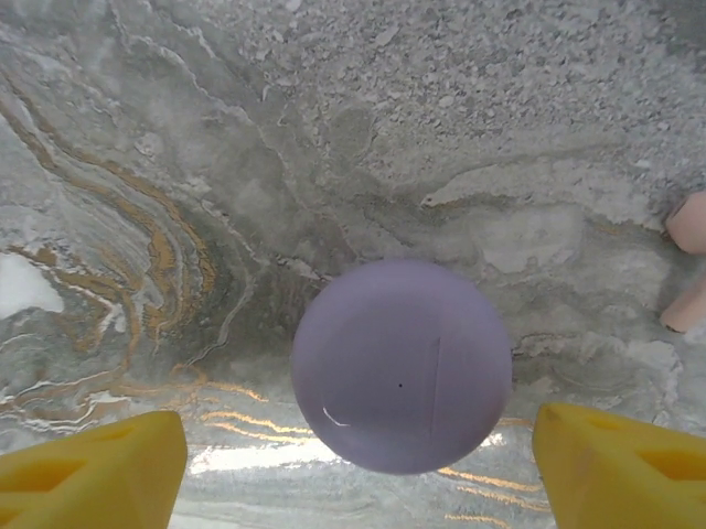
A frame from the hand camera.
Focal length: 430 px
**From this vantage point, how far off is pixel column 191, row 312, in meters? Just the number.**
0.112

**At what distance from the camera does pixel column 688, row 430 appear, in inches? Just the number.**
4.3

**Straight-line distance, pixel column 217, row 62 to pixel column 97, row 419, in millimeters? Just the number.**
101

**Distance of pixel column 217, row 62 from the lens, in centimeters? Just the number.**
10.3

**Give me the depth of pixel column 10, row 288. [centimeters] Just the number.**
11.5

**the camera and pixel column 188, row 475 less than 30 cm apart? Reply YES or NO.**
YES

